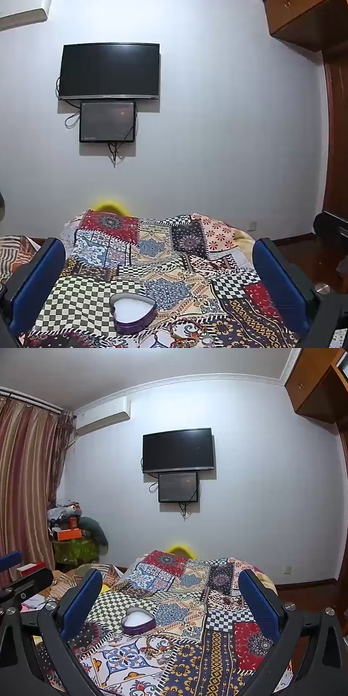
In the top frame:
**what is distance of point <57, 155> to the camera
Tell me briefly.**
About 151 centimeters.

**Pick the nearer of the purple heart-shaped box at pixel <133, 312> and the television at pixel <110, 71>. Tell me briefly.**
Going with the purple heart-shaped box.

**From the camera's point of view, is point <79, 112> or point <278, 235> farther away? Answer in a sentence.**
It's point <278, 235>.

